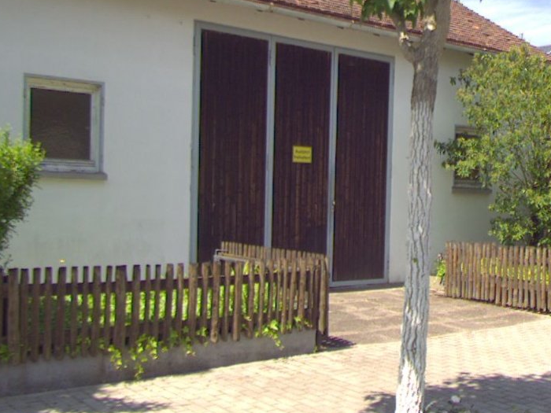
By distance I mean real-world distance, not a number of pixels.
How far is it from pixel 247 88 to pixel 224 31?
712 mm

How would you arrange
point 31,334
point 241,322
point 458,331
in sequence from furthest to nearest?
1. point 458,331
2. point 241,322
3. point 31,334

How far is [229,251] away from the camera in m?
8.43

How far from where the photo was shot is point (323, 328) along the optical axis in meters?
7.94

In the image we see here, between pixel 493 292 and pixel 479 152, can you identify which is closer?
pixel 493 292

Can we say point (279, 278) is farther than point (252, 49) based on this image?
No

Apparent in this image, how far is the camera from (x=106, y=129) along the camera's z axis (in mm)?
8850

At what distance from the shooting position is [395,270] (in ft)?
37.2

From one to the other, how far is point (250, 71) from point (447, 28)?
6668mm

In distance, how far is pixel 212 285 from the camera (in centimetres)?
622

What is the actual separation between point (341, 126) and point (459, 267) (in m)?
2.45

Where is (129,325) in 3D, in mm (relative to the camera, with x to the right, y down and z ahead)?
(-1095, 870, 6109)

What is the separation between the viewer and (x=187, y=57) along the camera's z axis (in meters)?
9.38

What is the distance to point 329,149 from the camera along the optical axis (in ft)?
34.6

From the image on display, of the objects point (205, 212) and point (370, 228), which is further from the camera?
point (370, 228)

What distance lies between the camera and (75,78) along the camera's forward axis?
28.4 ft

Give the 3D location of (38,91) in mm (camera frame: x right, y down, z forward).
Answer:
(-2442, -1160, 8507)

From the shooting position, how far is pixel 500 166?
40.9ft

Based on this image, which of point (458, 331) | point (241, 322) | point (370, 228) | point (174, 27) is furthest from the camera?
point (370, 228)

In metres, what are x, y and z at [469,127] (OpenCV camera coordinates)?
(3.10, -1.22, 12.20)

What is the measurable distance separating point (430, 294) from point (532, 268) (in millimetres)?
1413

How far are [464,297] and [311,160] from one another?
271 centimetres

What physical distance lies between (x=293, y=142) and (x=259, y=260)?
8.74 ft
